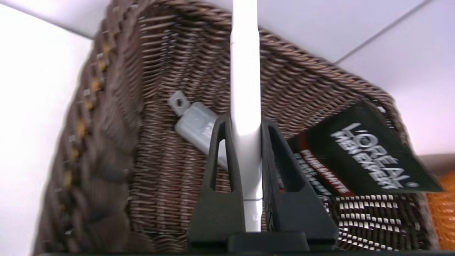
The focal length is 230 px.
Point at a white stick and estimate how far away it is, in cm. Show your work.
Location: (245, 68)
Edges: (231, 115), (260, 115)
Span in pixels = 260 - 231 = 29 px
Physical span ≈ 2.1 cm
Depth = focal length × physical span / span in pixels = 230 × 2.1 / 29 = 16.7 cm
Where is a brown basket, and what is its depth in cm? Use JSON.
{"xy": [160, 53], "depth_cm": 19.1}
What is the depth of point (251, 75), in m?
0.163
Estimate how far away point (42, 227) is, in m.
0.086
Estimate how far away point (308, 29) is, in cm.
20.1
